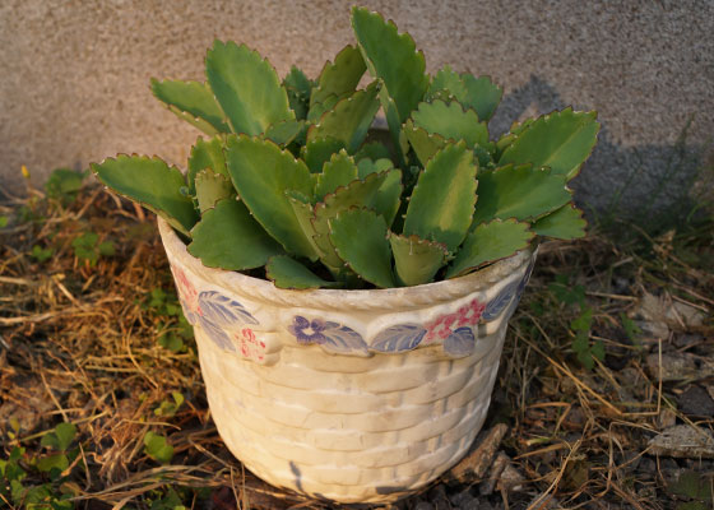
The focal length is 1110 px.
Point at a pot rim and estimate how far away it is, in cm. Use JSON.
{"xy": [348, 295], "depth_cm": 60.3}
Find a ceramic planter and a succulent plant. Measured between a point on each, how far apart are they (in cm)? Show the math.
Ceramic planter: at (348, 372), depth: about 64.3 cm
Succulent plant: at (356, 176), depth: about 62.5 cm
Gap in the image plane: about 11.3 cm
Depth gap = 64.3 - 62.5 = 1.8 cm
Total distance = sqrt(gap in the image plane^2 + depth gap^2) = sqrt(11.3^2 + 1.8^2) = 11.4 cm
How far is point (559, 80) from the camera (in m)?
0.886
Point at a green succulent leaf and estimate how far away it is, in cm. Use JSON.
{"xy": [392, 66], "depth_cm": 69.7}
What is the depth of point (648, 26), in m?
0.853
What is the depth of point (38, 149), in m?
1.030
